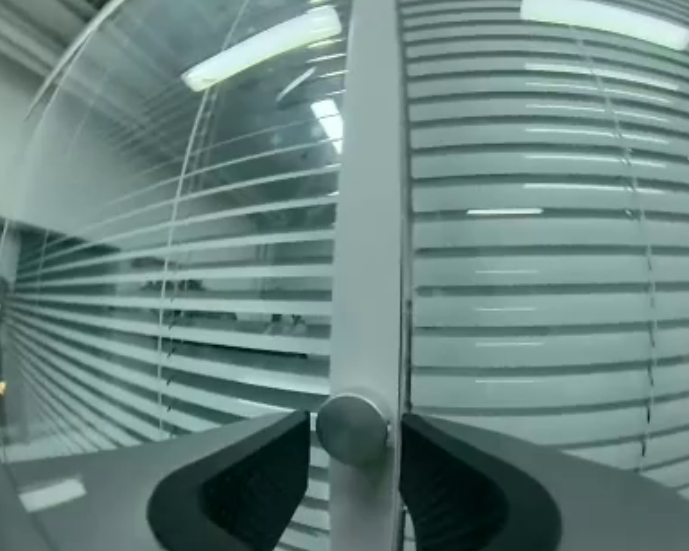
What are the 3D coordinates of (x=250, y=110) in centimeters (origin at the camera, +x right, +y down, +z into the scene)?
(-8.4, -14.6, 21.6)

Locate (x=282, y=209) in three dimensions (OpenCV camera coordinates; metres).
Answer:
(-0.043, -0.046, 0.185)

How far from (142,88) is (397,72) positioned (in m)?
0.405

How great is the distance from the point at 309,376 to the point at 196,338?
99 millimetres

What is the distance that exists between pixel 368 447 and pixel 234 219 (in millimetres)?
177

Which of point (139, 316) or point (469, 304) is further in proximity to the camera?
point (139, 316)

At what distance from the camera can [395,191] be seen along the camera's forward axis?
0.414ft

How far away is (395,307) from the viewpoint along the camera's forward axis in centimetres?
11.7

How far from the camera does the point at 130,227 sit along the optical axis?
0.246m

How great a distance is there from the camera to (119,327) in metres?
0.227

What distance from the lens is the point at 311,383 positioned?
0.157 m

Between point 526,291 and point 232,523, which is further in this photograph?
point 526,291

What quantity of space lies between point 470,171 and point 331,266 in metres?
0.104

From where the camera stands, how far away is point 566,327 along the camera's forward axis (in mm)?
118

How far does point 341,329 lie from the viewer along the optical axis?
125 mm

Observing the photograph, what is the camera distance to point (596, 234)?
0.118 m

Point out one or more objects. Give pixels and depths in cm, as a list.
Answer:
- post (370, 200): 13.0 cm
- round metal knob (352, 429): 11.2 cm

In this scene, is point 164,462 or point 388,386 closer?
point 164,462
